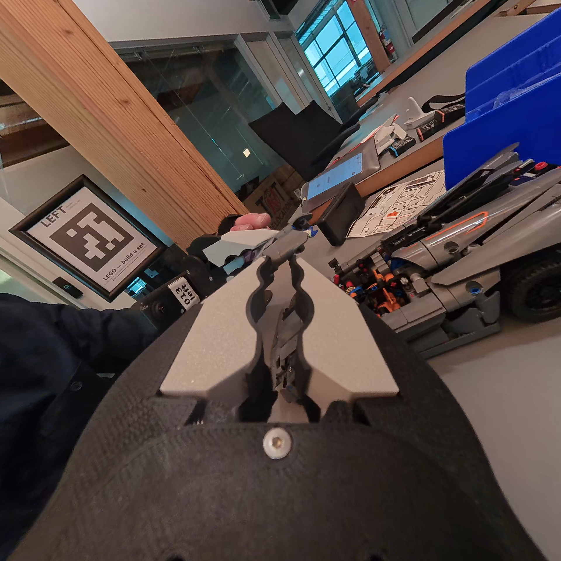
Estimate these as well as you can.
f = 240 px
What's the z-distance of the surface at x=224, y=54 from the camera?
Answer:
3402 mm
Could you check if the surface at x=448, y=93 is closer to the camera than 1000 mm?
Answer:
Yep
Quick sanity check: the surface at x=525, y=66 more than 140 mm out from the camera?
Answer:
Yep
Camera-to-surface at x=258, y=204 range?
Answer:
3068 mm
